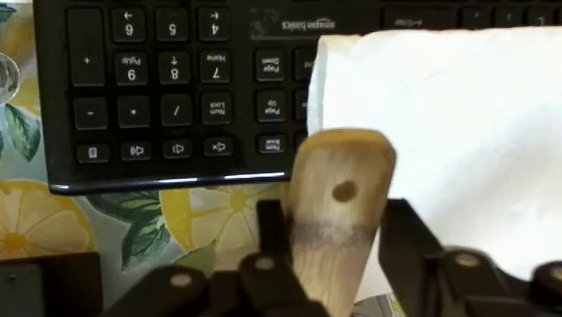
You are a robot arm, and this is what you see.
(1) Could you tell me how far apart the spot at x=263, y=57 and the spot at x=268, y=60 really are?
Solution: Straight-line distance, the spot at x=263, y=57 to the spot at x=268, y=60: 3mm.
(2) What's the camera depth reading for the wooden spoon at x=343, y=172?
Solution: The wooden spoon at x=343, y=172 appears at a camera distance of 158mm.
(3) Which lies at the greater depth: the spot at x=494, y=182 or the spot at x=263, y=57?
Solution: Out of the spot at x=494, y=182 and the spot at x=263, y=57, the one further from the camera is the spot at x=494, y=182.
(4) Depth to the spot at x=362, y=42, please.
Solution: The estimated depth of the spot at x=362, y=42 from the camera is 254mm.
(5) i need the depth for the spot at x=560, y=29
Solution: The distance from the camera to the spot at x=560, y=29 is 287mm.
